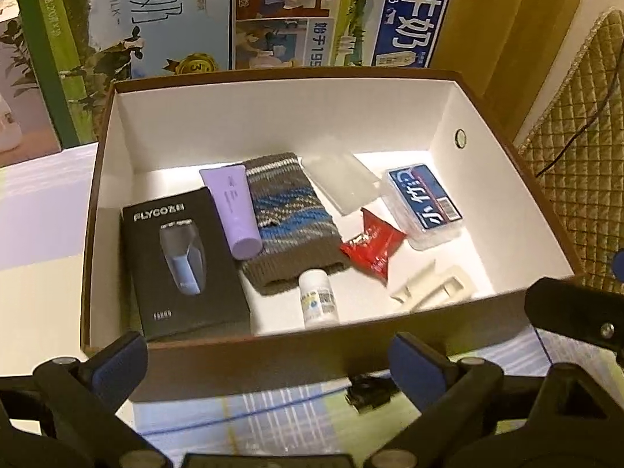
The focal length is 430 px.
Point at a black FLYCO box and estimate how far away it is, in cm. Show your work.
Position in the image: (179, 259)
Opposite edges: (132, 284), (232, 258)
Size in the image = sqrt((232 - 132)^2 + (284 - 258)^2) = 103 px
Real size ≈ 8.0 cm
Distance = focal length * real size / size in the image = 430 * 8.0 / 103 = 33.4 cm
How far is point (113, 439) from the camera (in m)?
0.064
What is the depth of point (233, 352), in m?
0.229
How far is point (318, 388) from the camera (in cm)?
32.2
